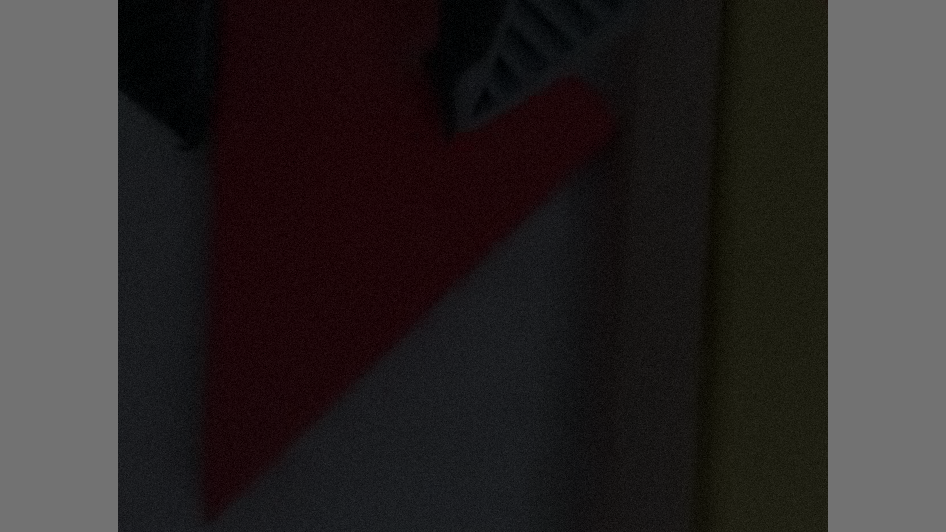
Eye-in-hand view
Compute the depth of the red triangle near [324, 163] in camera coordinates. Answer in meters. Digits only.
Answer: 0.121
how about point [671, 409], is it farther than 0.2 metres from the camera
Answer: no
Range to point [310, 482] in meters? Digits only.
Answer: 0.114
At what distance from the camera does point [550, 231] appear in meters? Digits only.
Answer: 0.129
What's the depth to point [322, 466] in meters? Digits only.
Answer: 0.114
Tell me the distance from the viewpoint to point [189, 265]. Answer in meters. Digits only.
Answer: 0.117
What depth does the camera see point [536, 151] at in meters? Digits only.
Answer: 0.131
